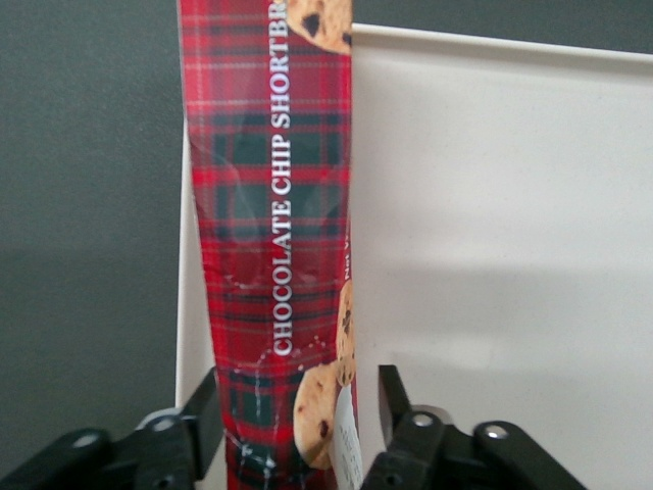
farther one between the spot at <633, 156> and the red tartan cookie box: The spot at <633, 156>
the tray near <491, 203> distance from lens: 7.4 inches
